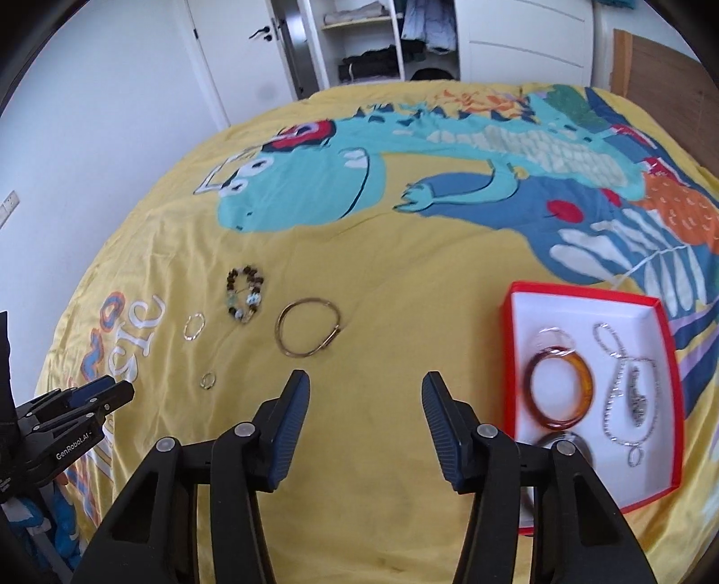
Query: point x=267, y=409 vs point x=448, y=373, which is further away
Result: Point x=448, y=373
Query: How far is point x=472, y=219 from where the picture was taken?
Result: 31.2 centimetres
Query: Work out whether point x=372, y=79 or point x=163, y=306 is the more distant one.
Result: Point x=372, y=79
Query: Depth-wise, which is further back, point x=391, y=262 or point x=406, y=84?
Result: Point x=406, y=84
Query: What's the as-the-crow-flies distance from point x=406, y=84 to point x=372, y=79?
Result: 54.0 centimetres
Query: I need the actual distance from point x=267, y=409 to point x=448, y=373, not the on-screen one.
Result: 17.2 centimetres
